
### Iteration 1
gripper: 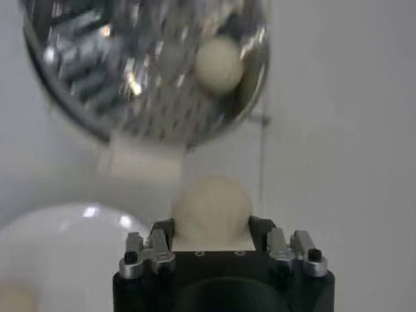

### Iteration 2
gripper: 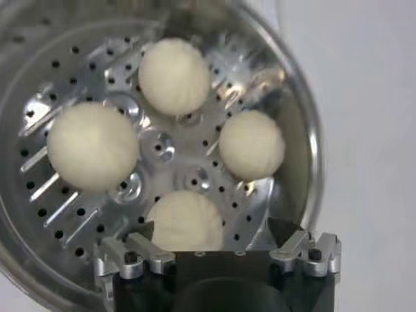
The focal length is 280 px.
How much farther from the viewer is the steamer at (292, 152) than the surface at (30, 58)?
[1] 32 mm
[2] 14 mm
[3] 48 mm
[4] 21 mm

3

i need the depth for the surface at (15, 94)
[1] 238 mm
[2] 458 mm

1

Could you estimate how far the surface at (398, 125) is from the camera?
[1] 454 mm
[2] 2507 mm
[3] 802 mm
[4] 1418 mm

1

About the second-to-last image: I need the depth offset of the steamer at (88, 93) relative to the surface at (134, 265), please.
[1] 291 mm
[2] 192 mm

2

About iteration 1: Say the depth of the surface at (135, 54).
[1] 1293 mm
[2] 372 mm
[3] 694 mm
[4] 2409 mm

2

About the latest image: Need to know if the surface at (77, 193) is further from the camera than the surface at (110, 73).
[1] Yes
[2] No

2

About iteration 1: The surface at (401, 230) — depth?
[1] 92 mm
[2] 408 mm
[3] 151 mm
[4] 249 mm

2

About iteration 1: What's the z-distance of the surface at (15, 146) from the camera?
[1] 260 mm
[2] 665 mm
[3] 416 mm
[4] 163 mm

3

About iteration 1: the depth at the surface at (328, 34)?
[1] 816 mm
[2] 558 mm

2

